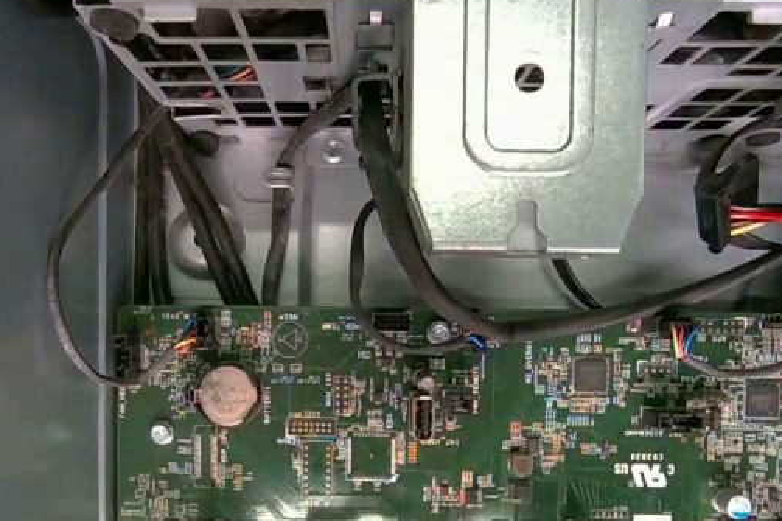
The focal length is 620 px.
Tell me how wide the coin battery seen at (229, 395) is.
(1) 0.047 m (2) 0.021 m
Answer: 2
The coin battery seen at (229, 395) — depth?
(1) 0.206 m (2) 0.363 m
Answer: 1
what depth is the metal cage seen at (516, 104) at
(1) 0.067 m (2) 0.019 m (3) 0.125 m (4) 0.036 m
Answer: 3
